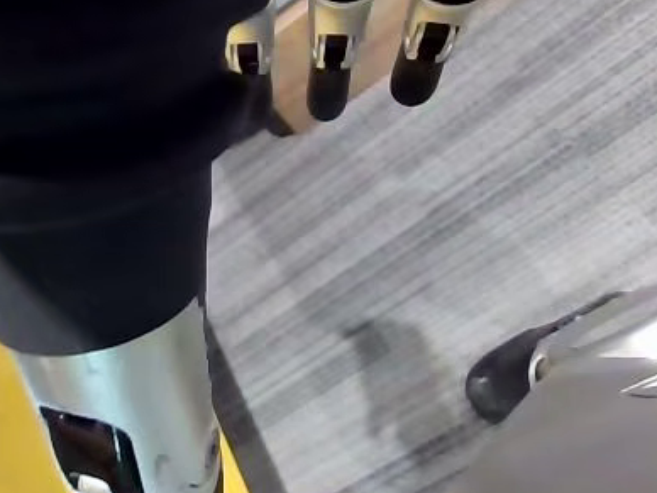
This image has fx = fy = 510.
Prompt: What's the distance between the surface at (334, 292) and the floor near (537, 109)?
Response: 32.4 cm

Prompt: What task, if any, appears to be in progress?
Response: No clear task is visible

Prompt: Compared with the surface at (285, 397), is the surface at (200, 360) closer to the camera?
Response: yes

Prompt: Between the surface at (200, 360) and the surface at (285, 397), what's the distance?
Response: 62.2 cm

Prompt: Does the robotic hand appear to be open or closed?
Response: Open, with fingers extended

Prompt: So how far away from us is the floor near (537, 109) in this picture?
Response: 64.4 cm

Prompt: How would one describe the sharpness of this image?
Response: Somewhat soft and blurry

